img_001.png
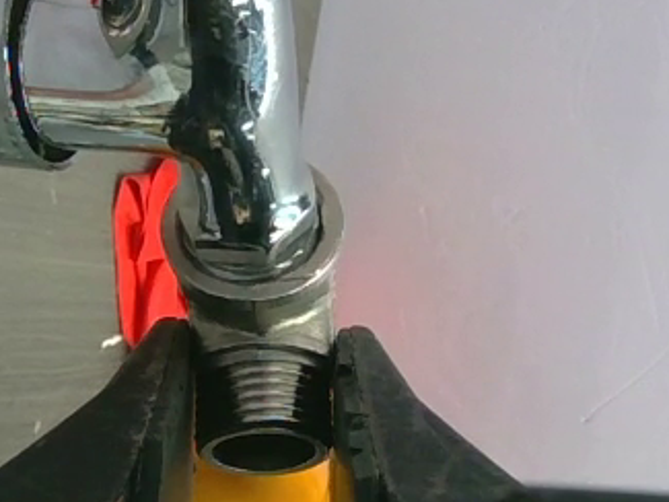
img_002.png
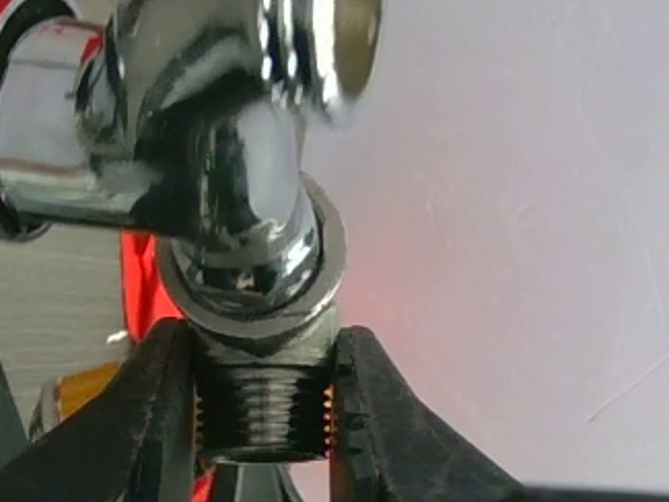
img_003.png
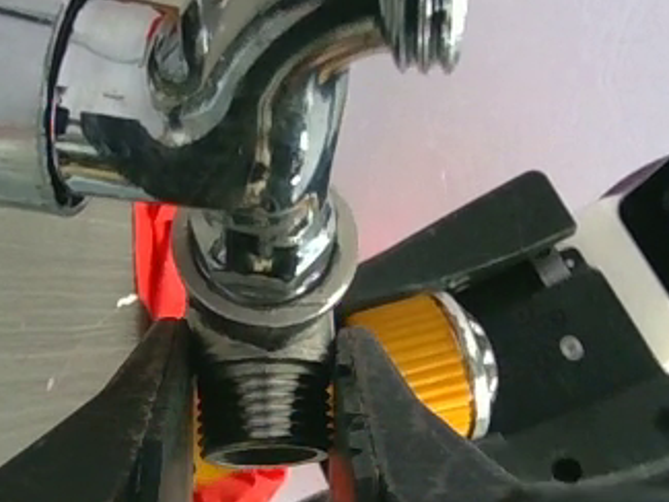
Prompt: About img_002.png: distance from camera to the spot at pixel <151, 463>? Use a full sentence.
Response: Along the camera's viewing axis, the spot at pixel <151, 463> is 9 centimeters out.

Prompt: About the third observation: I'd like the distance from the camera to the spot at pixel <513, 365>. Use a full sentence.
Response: Looking through the camera, the spot at pixel <513, 365> is about 25 centimeters away.

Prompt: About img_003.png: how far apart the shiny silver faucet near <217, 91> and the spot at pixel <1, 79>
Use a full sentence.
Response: The segment joining the shiny silver faucet near <217, 91> and the spot at pixel <1, 79> has a length of 3 centimeters.

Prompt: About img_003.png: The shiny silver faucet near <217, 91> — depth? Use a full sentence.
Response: From the lens, the shiny silver faucet near <217, 91> is about 10 centimeters away.

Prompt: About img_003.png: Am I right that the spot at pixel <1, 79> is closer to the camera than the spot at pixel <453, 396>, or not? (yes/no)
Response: Yes

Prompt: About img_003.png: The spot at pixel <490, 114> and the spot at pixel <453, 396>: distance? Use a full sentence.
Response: The spot at pixel <490, 114> and the spot at pixel <453, 396> sit about 66 centimeters from each other.

